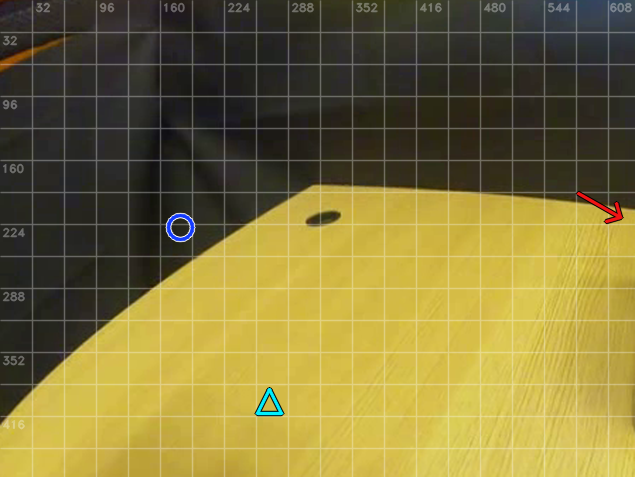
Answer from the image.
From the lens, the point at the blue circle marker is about 98.2 cm away.
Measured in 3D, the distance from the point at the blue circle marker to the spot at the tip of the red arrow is 85.3 cm.
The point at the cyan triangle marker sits 33.6 cm from the camera.
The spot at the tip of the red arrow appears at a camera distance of 48.1 cm.
